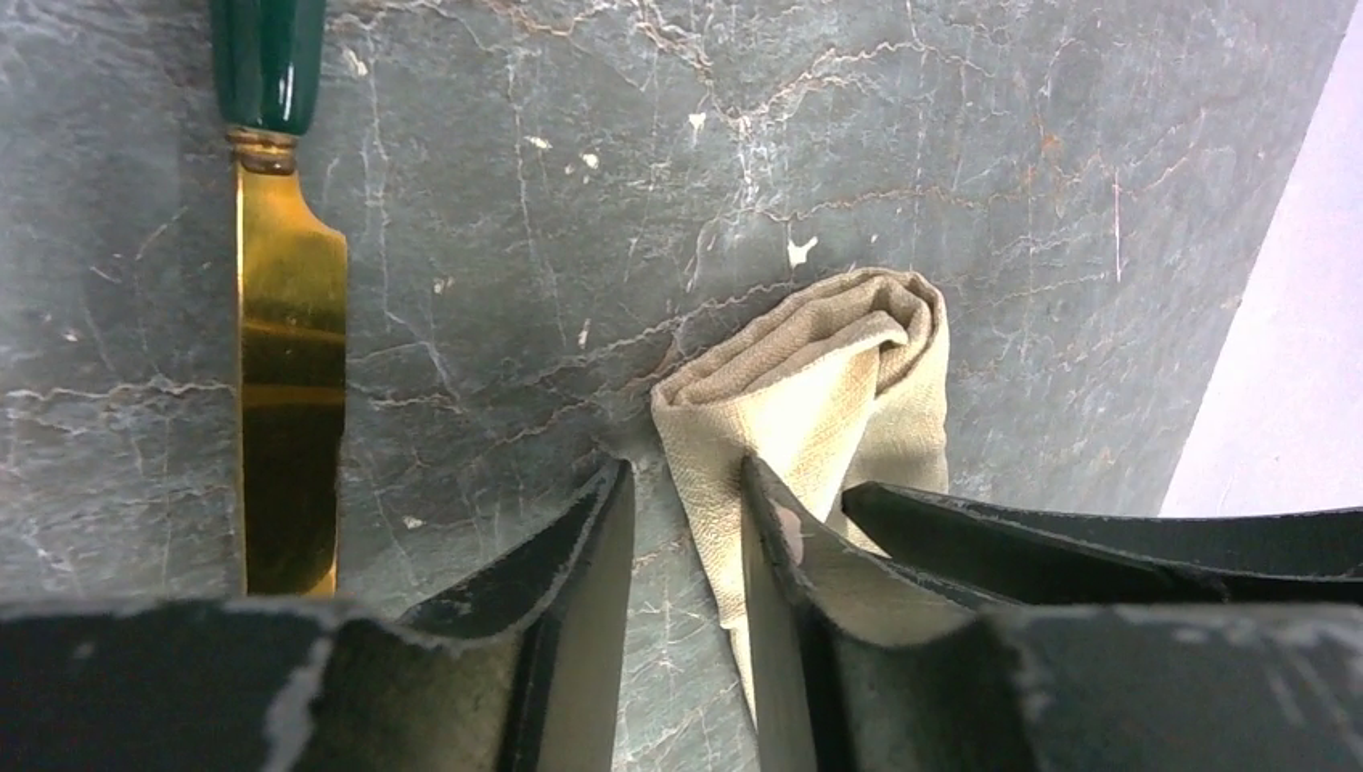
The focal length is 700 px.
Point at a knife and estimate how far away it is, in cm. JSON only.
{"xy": [267, 31], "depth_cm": 8.0}
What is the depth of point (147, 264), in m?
0.086
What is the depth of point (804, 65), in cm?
15.2
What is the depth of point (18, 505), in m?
0.085
